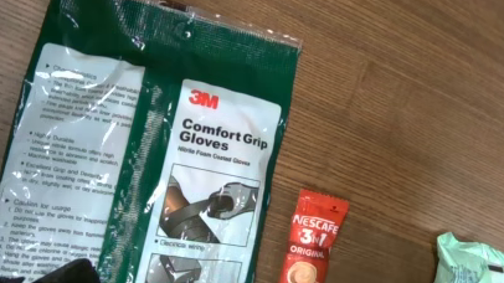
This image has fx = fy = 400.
[request] The green packet at (152, 114) is fixed in place; which horizontal direction should the red coffee stick at (319, 212) be shifted to reach it?
[reply] Left
[request] To reach the green packet at (152, 114) in this image, which way should the red coffee stick at (319, 212) go vertically?
[reply] Up
[request] If we drive the gripper forward 12in, do the fingertips stop short of the point where they'd be even with the green packet at (152, 114)?
[reply] No
